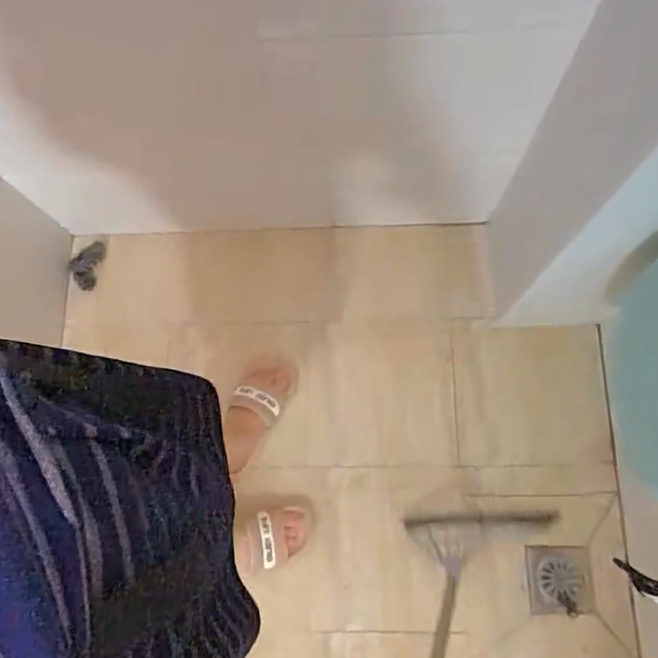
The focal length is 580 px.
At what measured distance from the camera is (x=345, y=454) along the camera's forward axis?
3.890 ft

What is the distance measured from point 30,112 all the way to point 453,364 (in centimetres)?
89.9

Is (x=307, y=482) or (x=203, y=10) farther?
(x=307, y=482)

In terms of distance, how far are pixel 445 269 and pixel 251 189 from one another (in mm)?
441

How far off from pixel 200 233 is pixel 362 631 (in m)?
0.87

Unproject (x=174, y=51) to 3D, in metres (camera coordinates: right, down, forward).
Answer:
(-0.225, -0.403, 0.839)

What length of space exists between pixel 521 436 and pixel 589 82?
65.7 cm

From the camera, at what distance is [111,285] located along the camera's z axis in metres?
1.28

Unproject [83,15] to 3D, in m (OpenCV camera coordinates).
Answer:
(-0.330, -0.422, 0.776)

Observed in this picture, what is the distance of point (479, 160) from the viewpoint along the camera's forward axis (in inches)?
40.41

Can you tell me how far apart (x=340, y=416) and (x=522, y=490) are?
1.271 ft

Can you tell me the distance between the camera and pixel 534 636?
109.7cm

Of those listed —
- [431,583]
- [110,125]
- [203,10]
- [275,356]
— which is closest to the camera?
[203,10]

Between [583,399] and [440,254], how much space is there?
40.7 centimetres

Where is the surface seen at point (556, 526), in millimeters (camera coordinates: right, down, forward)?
(439, 383, 1136)

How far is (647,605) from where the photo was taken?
105.9 cm

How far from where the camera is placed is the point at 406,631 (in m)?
1.08

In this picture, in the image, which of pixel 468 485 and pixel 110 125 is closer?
pixel 110 125

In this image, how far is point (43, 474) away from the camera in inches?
9.86

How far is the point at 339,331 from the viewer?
4.089 feet

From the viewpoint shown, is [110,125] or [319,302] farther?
[319,302]

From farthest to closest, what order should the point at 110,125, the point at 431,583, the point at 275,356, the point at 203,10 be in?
1. the point at 275,356
2. the point at 431,583
3. the point at 110,125
4. the point at 203,10

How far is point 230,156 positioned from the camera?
1.04m
